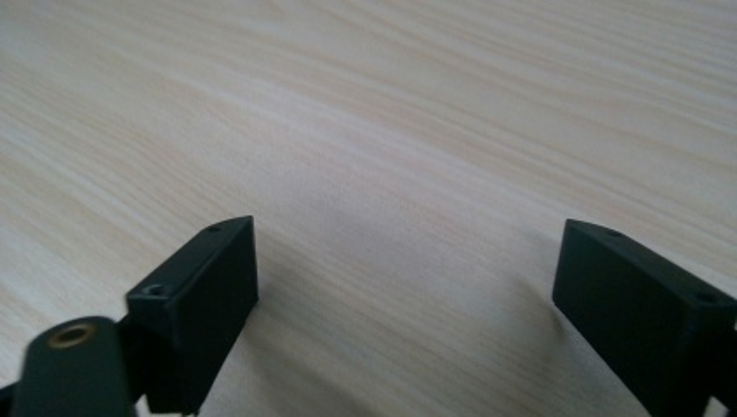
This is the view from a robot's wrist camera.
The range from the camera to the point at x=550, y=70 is 15.0 centimetres.
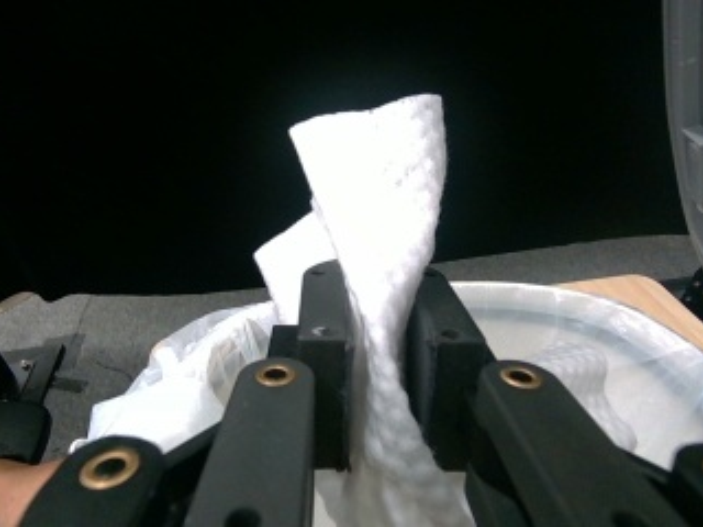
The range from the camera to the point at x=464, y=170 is 123.8 centimetres.
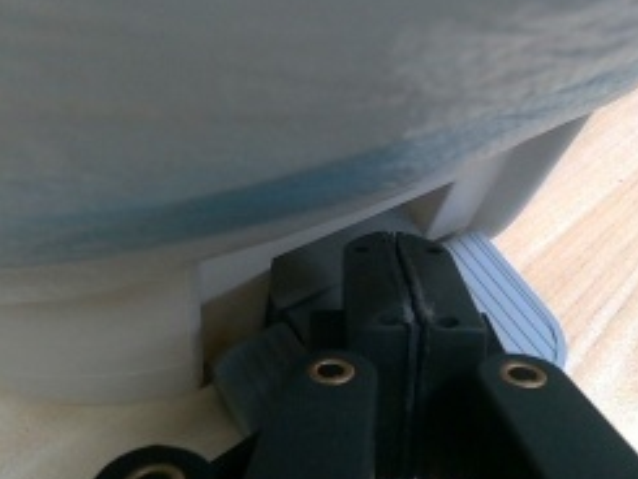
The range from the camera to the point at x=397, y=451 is 7.8 centimetres.
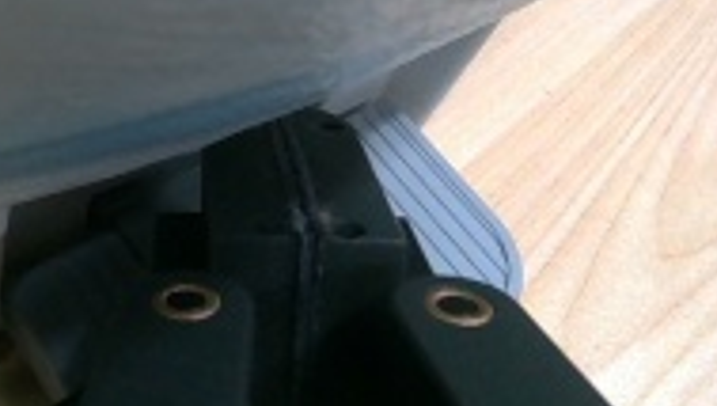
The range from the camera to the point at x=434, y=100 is 14.5 centimetres.
